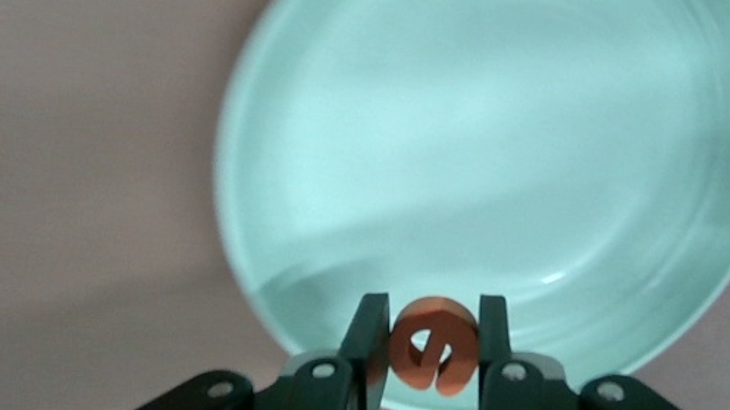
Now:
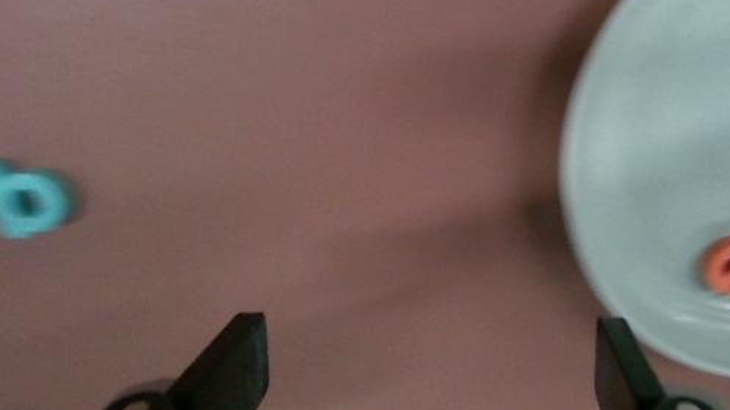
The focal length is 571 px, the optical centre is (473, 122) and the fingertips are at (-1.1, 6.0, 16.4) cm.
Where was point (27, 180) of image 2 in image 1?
out of view
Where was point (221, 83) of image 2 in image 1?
out of view
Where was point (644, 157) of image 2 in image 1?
[358, 178]
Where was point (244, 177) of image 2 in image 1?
out of view
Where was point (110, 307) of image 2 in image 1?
out of view
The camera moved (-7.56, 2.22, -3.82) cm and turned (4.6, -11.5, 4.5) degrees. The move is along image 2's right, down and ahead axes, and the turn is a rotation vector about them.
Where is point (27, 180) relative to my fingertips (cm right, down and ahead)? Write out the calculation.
In image 1: out of view, so can't triangulate
Depth by eye ≈ 21.3 cm
Right of the camera ≈ -16.9 cm
Down from the camera ≈ 2.2 cm
Offset = (right, down, depth) - fingertips = (-16.9, 2.2, 21.3) - (-1.1, 6.0, 16.4) = (-15.8, -3.8, 4.9) cm
Is that point where the fingertips would close? no
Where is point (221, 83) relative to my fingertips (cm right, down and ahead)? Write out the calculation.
In image 1: out of view, so can't triangulate
Depth by eye ≈ 22.0 cm
Right of the camera = (x - centre x) · depth / focal length = (221 - 473) · 22.0 / 571 = -9.7 cm
Down from the camera = (y - centre y) · depth / focal length = (83 - 122) · 22.0 / 571 = -1.5 cm
Offset = (right, down, depth) - fingertips = (-9.7, -1.5, 22.0) - (-1.1, 6.0, 16.4) = (-8.6, -7.5, 5.6) cm
Is that point where the fingertips would close? no
